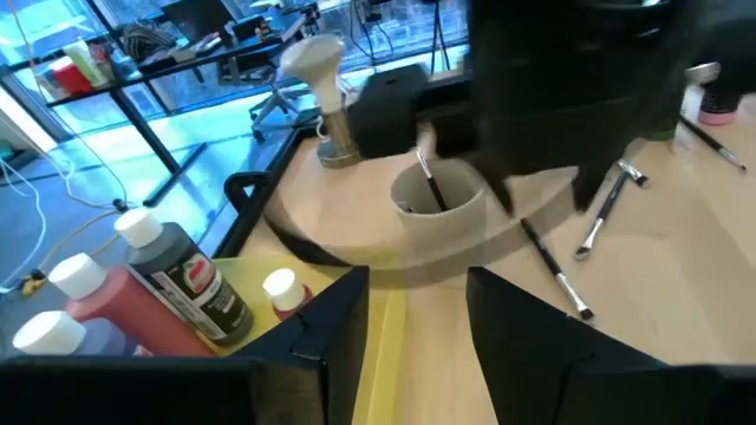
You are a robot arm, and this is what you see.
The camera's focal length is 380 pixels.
(1) Does a tool sliding straight from the small red paint bottle at 289,294 to the black-labelled paint bottle at 167,259 move toward the image's left edge?
Solution: yes
(2) Of the small red paint bottle at 289,294 or the black-labelled paint bottle at 167,259, which one would someone be wrong to call the one on the right in this photo?
Solution: the black-labelled paint bottle
